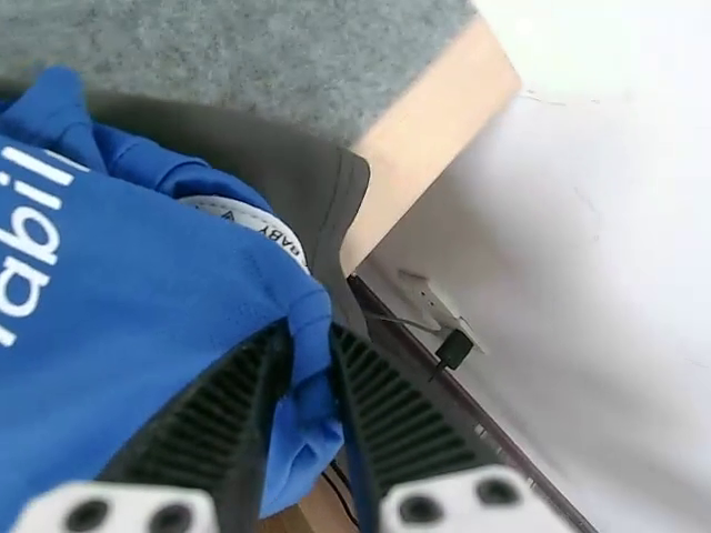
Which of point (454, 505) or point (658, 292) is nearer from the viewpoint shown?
point (454, 505)

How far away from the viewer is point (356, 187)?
24.4 centimetres

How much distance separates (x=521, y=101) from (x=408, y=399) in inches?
12.41

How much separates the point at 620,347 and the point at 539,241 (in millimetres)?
115

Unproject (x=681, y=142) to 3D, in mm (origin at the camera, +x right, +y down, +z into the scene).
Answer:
(195, -68, 296)

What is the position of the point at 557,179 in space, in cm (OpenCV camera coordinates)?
(15.5, -5.9, 37.9)

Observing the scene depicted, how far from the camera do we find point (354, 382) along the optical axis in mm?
108

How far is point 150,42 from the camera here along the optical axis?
23.2 centimetres

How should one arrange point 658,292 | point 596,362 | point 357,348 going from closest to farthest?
point 357,348, point 658,292, point 596,362

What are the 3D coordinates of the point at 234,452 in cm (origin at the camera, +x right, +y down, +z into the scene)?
(-2.0, 3.4, 8.9)

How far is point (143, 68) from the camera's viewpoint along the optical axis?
0.23m

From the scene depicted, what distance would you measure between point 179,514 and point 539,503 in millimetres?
52

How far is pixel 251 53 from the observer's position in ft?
0.82

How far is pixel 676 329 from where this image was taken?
0.38m

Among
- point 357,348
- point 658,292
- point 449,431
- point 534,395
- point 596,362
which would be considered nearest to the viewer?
point 449,431

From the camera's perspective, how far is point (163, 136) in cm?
22.4

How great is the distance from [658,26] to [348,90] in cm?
16.9

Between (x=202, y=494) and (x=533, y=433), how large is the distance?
650mm

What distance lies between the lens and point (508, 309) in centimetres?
52.0

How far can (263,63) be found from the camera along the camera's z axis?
252 mm

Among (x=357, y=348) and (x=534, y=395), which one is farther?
(x=534, y=395)

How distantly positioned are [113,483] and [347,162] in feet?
0.61

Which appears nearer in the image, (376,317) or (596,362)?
(596,362)
